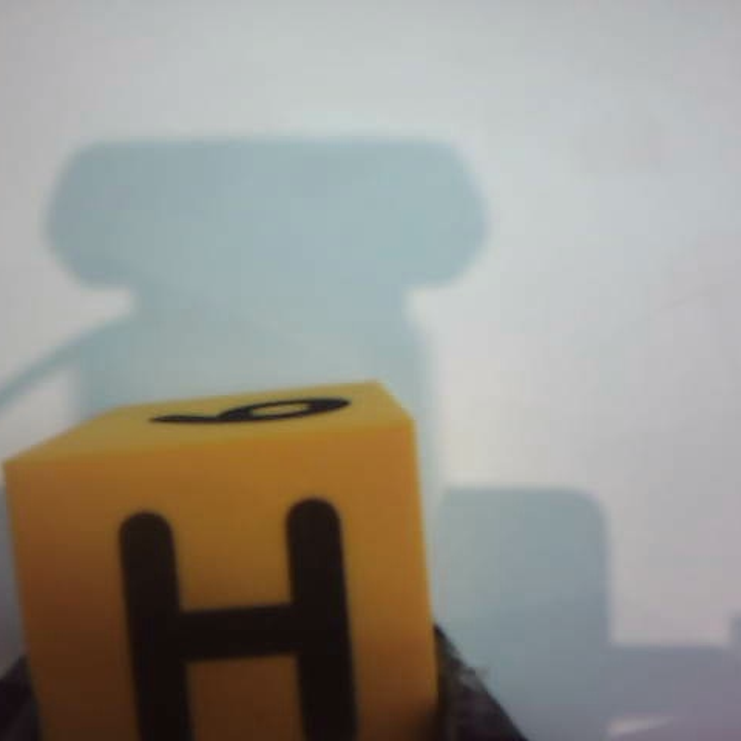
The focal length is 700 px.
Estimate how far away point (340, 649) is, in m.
0.075
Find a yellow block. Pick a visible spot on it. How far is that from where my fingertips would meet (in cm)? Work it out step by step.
Where the fingertips would meet: pixel (245, 641), depth ≈ 9.6 cm
Yellow block: pixel (218, 551), depth ≈ 7.5 cm
Forward = object depth - fingertip depth = 7.5 - 9.6 = -2.1 cm
Right of the fingertips ≈ -0.1 cm
Down from the fingertips ≈ -1.8 cm
Straight-line distance = √(forward² + right² + down²) = √((-2.1)² + (-0.1)² + (-1.8)²) = 2.8 cm
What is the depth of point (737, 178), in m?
0.131
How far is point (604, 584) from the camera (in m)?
0.130
